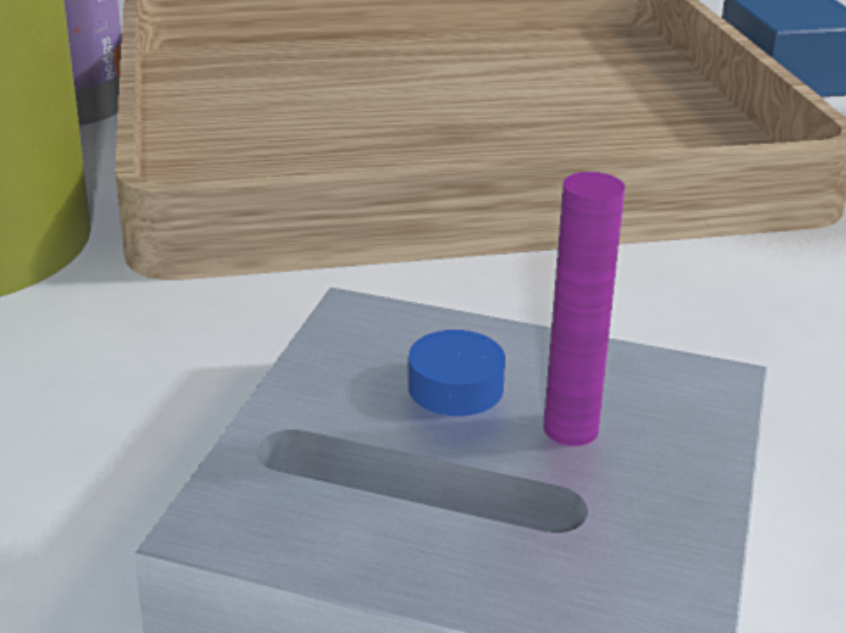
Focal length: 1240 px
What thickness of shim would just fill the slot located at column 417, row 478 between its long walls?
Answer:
1.5cm
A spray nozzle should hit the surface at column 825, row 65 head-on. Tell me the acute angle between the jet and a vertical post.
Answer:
90°
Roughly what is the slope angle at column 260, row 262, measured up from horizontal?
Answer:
90°
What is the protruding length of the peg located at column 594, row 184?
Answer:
6.1cm
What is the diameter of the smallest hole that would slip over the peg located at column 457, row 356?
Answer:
2.2cm
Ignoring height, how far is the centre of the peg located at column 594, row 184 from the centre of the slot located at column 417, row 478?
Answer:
3.9cm
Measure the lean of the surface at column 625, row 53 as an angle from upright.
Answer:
90°
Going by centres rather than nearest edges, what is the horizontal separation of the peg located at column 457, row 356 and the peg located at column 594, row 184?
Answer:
3.0cm
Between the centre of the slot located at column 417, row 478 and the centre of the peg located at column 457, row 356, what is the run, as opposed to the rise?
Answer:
3.4cm
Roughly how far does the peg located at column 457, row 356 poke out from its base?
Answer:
0.9cm
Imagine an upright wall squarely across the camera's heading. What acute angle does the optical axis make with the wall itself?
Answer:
58°
